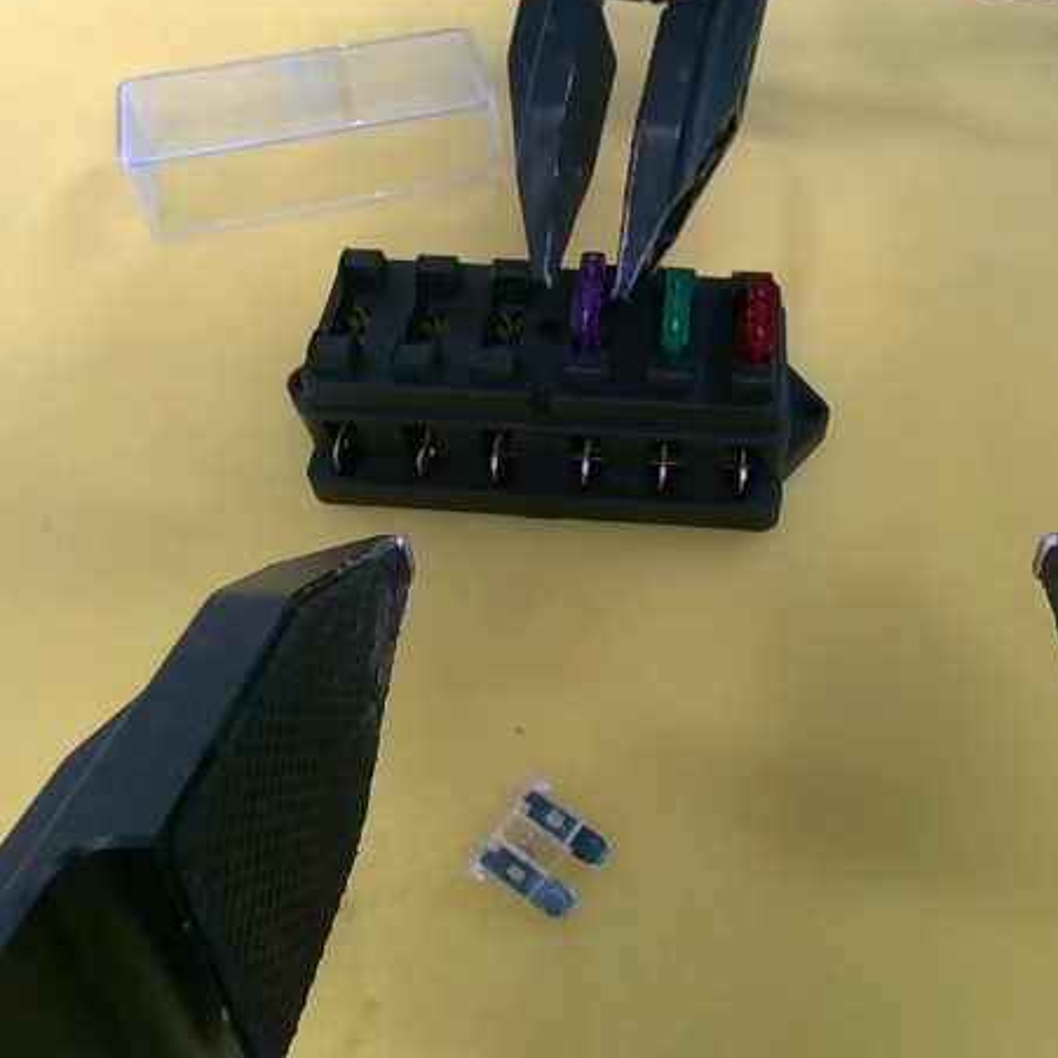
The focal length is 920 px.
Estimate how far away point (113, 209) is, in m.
0.244
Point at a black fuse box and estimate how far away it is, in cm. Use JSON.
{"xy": [446, 390], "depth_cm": 17.3}
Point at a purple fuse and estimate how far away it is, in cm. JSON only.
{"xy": [587, 306], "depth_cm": 17.4}
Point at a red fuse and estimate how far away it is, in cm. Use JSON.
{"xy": [756, 331], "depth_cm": 17.0}
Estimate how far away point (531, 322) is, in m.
0.182
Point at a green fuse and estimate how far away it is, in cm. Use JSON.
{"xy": [681, 277], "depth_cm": 17.5}
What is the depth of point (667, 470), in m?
0.179
